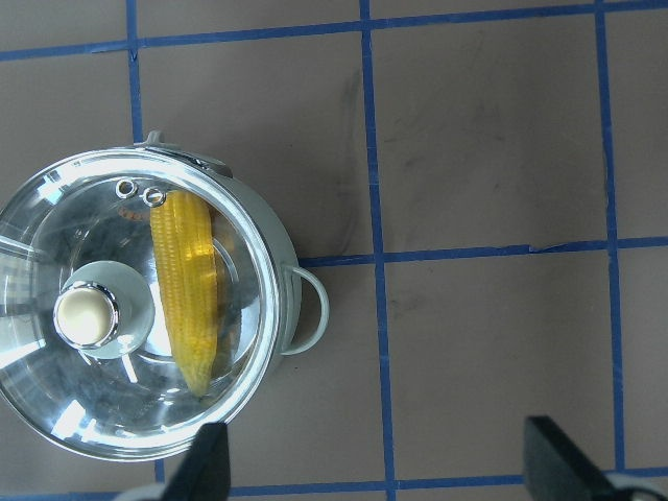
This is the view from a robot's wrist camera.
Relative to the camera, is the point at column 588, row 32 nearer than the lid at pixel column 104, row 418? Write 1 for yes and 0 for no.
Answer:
0
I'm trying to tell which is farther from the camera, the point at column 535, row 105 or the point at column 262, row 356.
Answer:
the point at column 535, row 105
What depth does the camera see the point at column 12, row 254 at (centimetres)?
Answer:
37.8 centimetres
